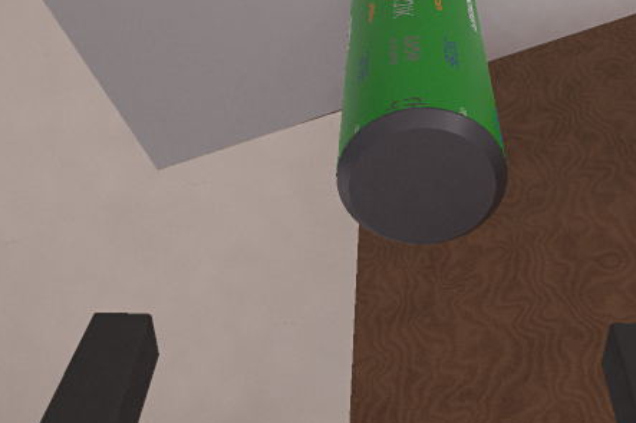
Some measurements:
Relative to the gripper, how far over to the left or right is the can at (x=418, y=103), in metres? Answer: right: 0.009
The can at (x=418, y=103): how far in front of the fingers, along the direction the hand points, in metres? Answer: 0.111
Determine if the end effector, advanced 0.08 m along its pointing direction, would still be short of point (x=376, y=230). Answer: Yes
